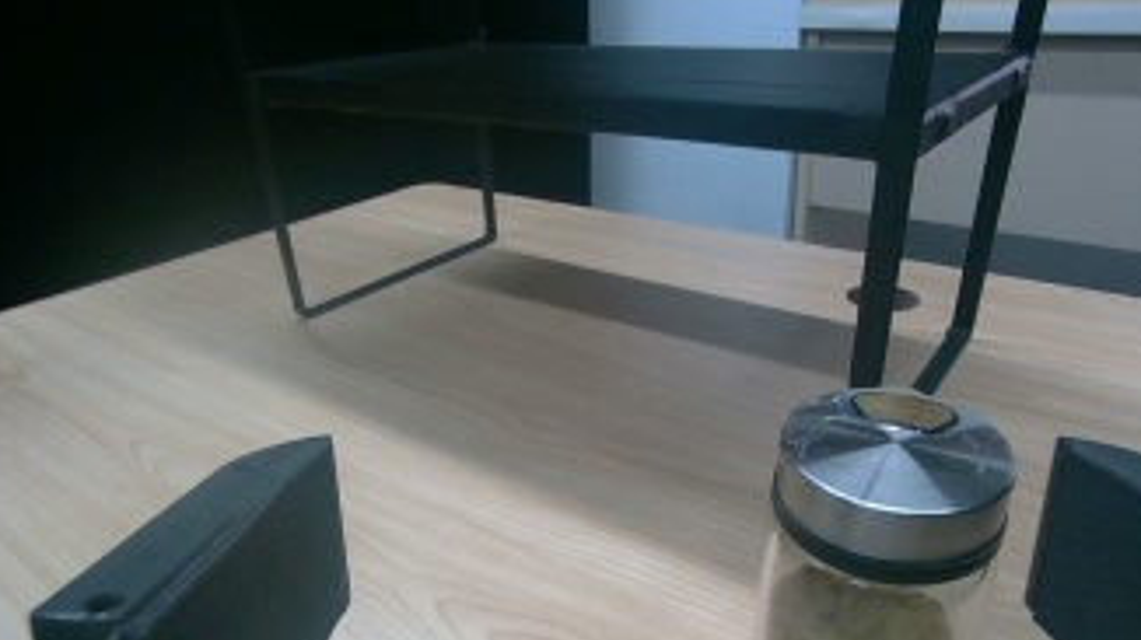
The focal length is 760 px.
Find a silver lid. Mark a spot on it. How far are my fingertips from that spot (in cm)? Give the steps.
Where the fingertips would meet: pixel (678, 460), depth ≈ 11.2 cm
Silver lid: pixel (894, 477), depth ≈ 20.2 cm
Forward = object depth - fingertip depth = 20.2 - 11.2 = 9.0 cm
Right of the fingertips ≈ 6.4 cm
Down from the fingertips ≈ 1.0 cm
Total distance = sqrt(forward^2 + right^2 + down^2) = sqrt(9.0^2 + 6.4^2 + 1.0^2) = 11.1 cm
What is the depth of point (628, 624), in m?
0.332
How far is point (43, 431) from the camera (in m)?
0.484
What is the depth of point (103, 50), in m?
0.946
